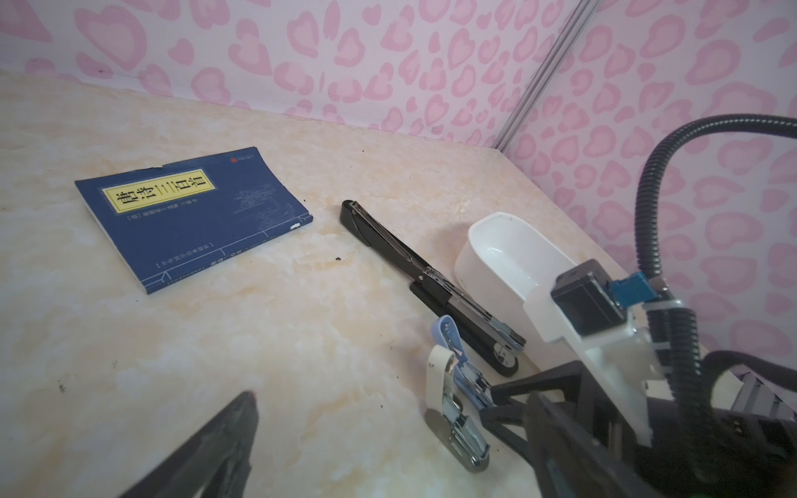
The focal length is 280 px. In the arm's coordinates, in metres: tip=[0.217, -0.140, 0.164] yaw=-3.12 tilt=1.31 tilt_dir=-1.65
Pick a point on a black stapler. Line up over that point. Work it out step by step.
Black stapler: at (431, 280)
Spot straight below the gripper: (305, 493)
Offset right in the picture ≈ 0.108 m
Offset up in the picture ≈ 0.190 m
Picture right, in the arm's axes = (cos(yaw), sin(yaw)) = (cos(-3.12), sin(-3.12)) = (-1.000, -0.022)
Picture up, in the arm's axes = (-sin(yaw), cos(yaw)) = (0.022, -1.000)
Move = offset right × picture right + offset up × picture up = 0.108 × (-1.000, -0.022) + 0.190 × (0.022, -1.000) = (-0.104, -0.192) m
New position = tip + move = (0.217, -0.140) + (-0.104, -0.192) = (0.113, -0.332) m
Distance to move = √((-0.104)² + (-0.192)²) = 0.218 m
Lined up already (within 0.02 m)? 0.218 ≥ 0.02, so no
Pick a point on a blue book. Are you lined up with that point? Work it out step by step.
Blue book: at (194, 216)
Spot straight below the gripper: (305, 493)
Offset right in the picture ≈ -0.162 m
Offset up in the picture ≈ 0.208 m
Picture right, in the arm's axes = (cos(yaw), sin(yaw)) = (cos(-3.12), sin(-3.12)) = (-1.000, -0.022)
Picture up, in the arm's axes = (-sin(yaw), cos(yaw)) = (0.022, -1.000)
Move = offset right × picture right + offset up × picture up = -0.162 × (-1.000, -0.022) + 0.208 × (0.022, -1.000) = (0.167, -0.204) m
New position = tip + move = (0.217, -0.140) + (0.167, -0.204) = (0.384, -0.344) m
Distance to move = √(0.167² + (-0.204)²) = 0.264 m
Lined up (within 0.02 m)? 0.264 ≥ 0.02, so no
